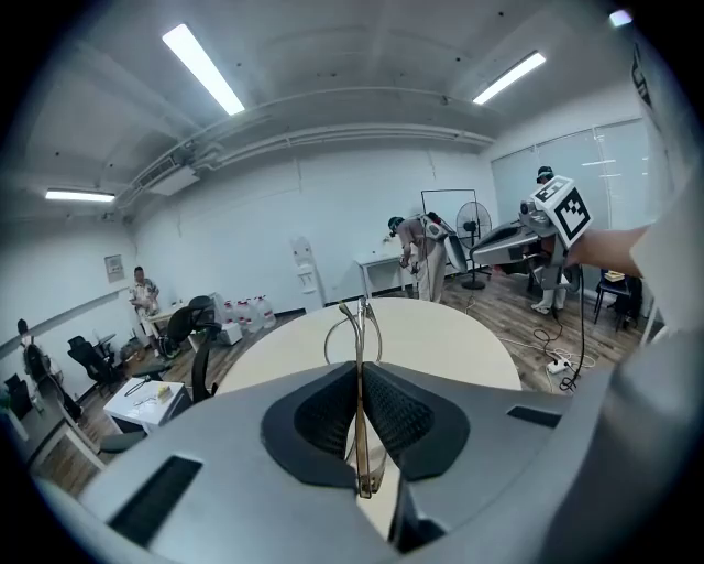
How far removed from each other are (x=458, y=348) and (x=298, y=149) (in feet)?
10.810

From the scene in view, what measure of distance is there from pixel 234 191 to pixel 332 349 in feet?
10.310

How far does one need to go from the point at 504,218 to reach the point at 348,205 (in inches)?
123.72

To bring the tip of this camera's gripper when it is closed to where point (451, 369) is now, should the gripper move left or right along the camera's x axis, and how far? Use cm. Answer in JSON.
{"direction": "right", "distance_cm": 26.0}

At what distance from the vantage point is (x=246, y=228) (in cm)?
243.4

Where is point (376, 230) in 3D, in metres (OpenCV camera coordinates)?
(0.382, -0.875, 2.752)

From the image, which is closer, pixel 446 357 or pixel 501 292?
pixel 446 357

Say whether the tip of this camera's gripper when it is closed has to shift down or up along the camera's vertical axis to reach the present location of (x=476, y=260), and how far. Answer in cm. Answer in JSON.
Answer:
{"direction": "up", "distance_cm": 8.6}

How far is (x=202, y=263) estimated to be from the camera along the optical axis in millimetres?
2427

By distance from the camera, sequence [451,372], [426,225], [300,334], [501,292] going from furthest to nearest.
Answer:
[501,292]
[426,225]
[300,334]
[451,372]

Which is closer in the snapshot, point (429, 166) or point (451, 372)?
point (451, 372)

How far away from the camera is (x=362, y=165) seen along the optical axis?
247.6cm

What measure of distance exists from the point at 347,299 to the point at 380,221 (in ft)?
4.825

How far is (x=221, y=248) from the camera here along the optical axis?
2.433 metres

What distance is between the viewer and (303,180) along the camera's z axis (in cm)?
240.9

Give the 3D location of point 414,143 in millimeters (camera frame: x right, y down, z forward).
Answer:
(1112, -2576, 2470)

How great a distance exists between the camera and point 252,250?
2.523 m

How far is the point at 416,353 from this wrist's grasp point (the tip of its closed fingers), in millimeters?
460

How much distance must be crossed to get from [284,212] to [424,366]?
280.8 centimetres

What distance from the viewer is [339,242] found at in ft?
8.907

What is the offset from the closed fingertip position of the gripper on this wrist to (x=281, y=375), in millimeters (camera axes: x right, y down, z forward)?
(-253, 258, 378)

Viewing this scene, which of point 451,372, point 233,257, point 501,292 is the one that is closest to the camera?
point 451,372

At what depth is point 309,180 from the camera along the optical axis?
2424 mm

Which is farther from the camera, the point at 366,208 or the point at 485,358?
the point at 366,208

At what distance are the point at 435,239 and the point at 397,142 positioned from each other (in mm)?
2183

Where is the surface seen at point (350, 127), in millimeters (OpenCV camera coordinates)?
(-56, -2150, 1813)

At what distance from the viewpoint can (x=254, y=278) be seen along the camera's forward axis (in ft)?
8.609
